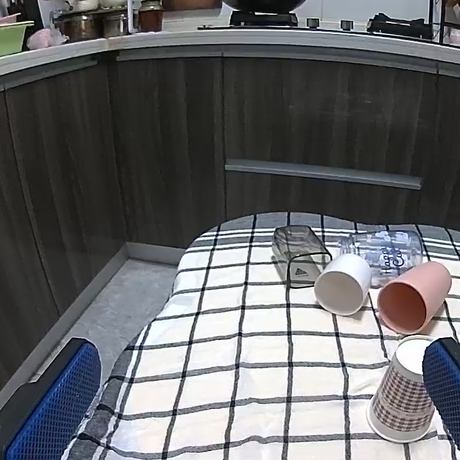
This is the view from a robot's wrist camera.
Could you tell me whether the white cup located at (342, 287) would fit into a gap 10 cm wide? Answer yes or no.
Yes.

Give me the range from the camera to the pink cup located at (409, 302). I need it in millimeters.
480 mm.

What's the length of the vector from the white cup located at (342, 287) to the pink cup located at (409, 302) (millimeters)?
93 mm.

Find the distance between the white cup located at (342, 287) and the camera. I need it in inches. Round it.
19 in.

